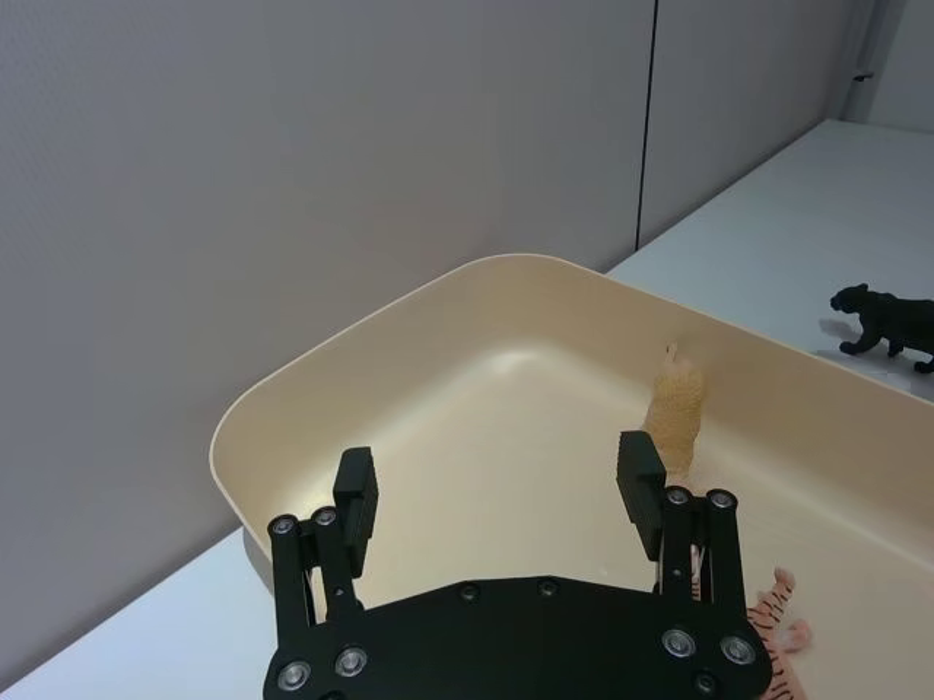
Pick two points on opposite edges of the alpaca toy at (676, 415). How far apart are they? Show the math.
Physical size ~ 2.6 cm
Opposite edges: (647, 412), (699, 419)
Size in the image = sqrt((699 - 647)**2 + (419 - 412)**2) = 52 px
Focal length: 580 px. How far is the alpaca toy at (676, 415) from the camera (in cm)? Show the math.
Depth = focal length * physical size / size in the image = 580 * 2.6 / 52 = 29.0 cm
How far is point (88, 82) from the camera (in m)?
0.201
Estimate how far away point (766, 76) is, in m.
0.603
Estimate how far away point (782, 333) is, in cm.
42.6
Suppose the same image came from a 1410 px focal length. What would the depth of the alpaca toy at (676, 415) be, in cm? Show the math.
Depth = focal length * physical size / size in the image = 1410 * 2.6 / 52 = 70.5 cm
